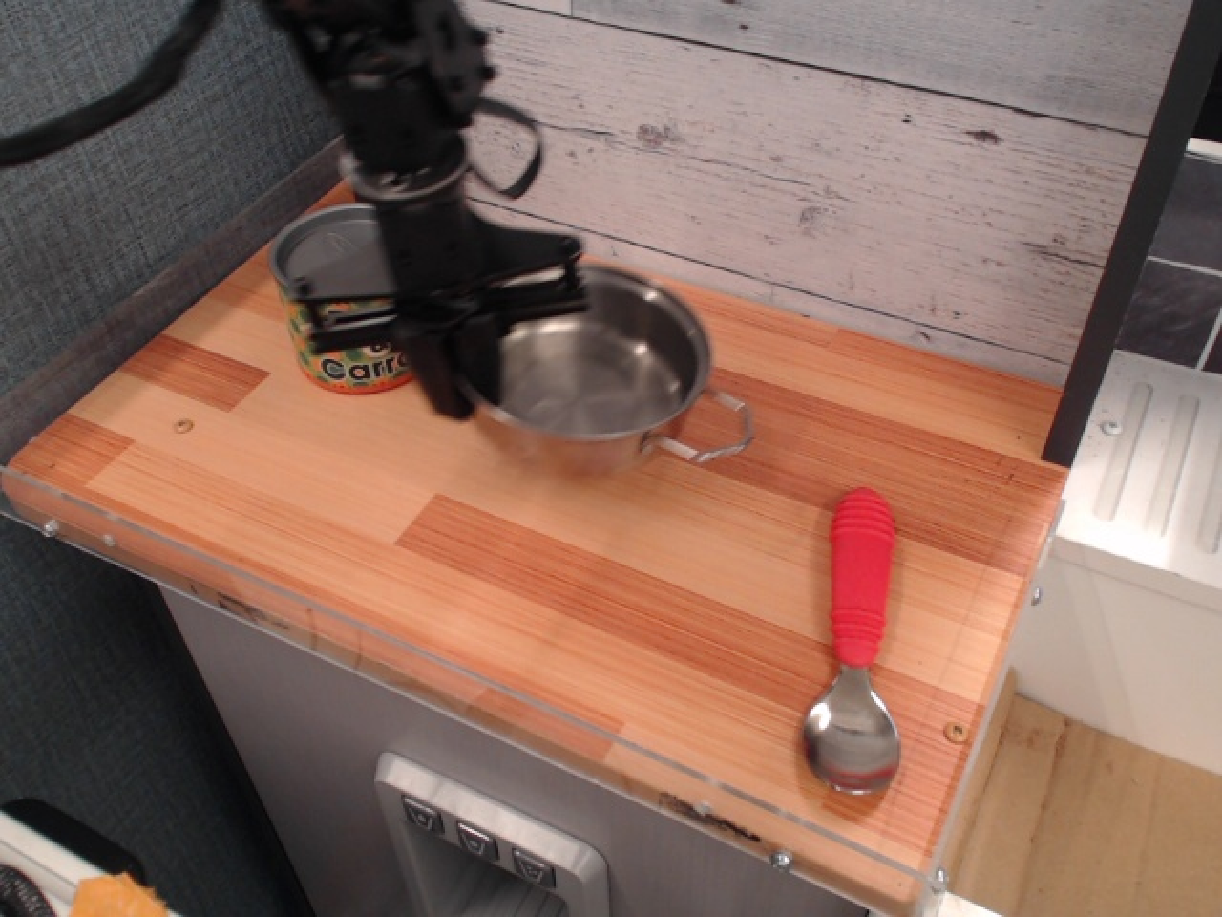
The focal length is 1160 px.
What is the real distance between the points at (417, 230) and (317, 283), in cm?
4.8
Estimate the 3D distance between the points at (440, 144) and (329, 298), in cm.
7.4
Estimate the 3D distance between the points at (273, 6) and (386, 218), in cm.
8.9
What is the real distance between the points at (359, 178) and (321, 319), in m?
0.066
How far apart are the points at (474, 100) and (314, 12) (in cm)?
7.4
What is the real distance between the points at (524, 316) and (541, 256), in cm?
2.8
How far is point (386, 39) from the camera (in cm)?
35.2
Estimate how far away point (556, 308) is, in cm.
42.1
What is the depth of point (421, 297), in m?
0.398
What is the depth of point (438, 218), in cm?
37.6
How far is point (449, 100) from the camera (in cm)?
34.4
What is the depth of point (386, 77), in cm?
33.8
